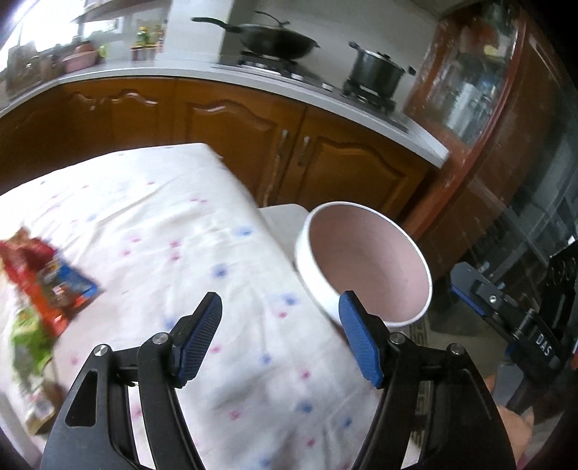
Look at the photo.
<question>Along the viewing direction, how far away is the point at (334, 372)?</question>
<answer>172 mm</answer>
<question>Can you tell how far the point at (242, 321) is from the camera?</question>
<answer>188 mm</answer>
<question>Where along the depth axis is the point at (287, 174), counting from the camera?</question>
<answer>739 mm</answer>
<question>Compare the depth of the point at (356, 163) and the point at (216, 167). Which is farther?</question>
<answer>The point at (356, 163)</answer>
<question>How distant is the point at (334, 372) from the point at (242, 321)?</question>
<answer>97 mm</answer>
